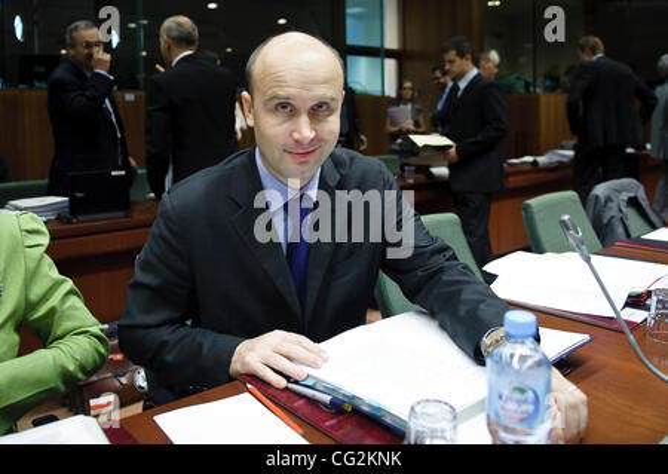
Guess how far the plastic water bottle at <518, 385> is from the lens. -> Around 131 centimetres.
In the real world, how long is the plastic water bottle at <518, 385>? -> It measures roughly 19 centimetres.
